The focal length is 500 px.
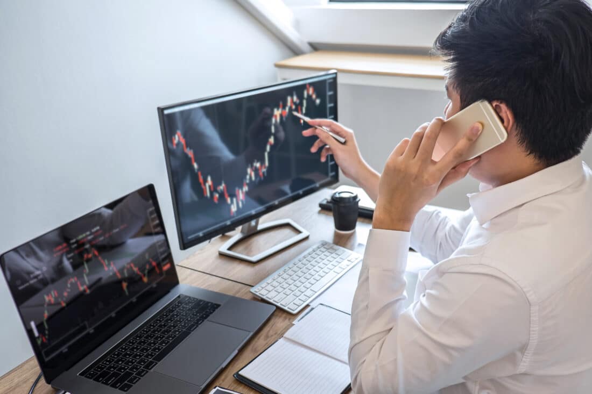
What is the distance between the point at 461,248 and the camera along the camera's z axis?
2.62ft

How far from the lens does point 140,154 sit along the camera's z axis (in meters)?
1.52

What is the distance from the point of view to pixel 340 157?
1.30m

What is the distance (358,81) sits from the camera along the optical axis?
179 cm

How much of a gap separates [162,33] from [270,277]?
82 centimetres

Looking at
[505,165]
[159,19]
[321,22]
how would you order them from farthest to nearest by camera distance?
[321,22] > [159,19] > [505,165]

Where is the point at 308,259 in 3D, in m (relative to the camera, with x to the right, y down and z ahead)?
(0.03, 0.16, 1.28)

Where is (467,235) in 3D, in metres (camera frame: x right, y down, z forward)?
(0.30, 0.07, 0.87)

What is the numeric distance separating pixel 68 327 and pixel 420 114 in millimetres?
1507

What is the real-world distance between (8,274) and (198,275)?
48 centimetres

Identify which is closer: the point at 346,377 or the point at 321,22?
the point at 346,377

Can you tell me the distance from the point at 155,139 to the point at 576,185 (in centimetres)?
117

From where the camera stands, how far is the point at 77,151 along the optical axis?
4.32ft

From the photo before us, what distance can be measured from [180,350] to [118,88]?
0.78 meters

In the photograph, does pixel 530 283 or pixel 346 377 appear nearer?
pixel 530 283

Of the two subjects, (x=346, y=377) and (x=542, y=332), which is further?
(x=346, y=377)

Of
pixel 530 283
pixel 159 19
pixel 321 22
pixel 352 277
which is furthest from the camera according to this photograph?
pixel 321 22

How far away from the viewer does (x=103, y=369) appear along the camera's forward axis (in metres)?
0.92

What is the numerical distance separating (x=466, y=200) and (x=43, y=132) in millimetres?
1508

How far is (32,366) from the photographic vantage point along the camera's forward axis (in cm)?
96

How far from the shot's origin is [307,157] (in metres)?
1.43

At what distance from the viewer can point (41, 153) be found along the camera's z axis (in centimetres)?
123

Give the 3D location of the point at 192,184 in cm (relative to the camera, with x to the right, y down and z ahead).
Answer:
(-24, -3, 115)
